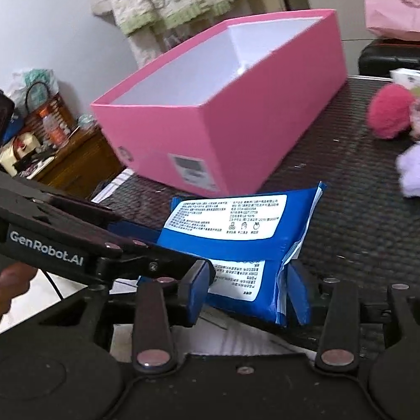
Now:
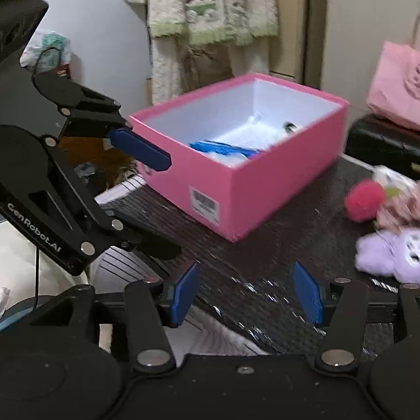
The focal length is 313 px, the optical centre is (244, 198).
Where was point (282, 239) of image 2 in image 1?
[301, 185]
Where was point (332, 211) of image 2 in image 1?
[355, 135]
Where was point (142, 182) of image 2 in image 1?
[130, 172]
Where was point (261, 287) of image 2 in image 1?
hidden
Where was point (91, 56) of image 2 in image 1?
[79, 78]
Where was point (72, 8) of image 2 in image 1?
[44, 40]
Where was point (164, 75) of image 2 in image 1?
hidden
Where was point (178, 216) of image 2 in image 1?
[172, 196]
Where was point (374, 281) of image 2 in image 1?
out of view
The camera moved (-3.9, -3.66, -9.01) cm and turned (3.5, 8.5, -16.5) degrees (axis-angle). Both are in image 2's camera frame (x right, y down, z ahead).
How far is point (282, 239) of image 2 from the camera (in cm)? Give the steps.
In image 1: (301, 185)
Lens distortion: small
Without the rotation = (301, 185) rotated by (-3.5, -8.5, 16.5) degrees = (253, 214)
Parallax in x = 253 - 282 = -29 px
Pixels from centre = 253 - 244 = 9 px
Depth = (focal length * move right - pixels from centre * move ahead) / parallax = (313 * (-3.9) - 9 * (-9.01)) / (-29) = (-1220.7 - (-81.09)) / (-29) = -1139.61 / (-29) = 39.3 cm
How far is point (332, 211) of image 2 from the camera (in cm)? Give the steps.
In image 1: (355, 135)
Lens distortion: too large to triangulate
Estimated depth ≈ 44.0 cm
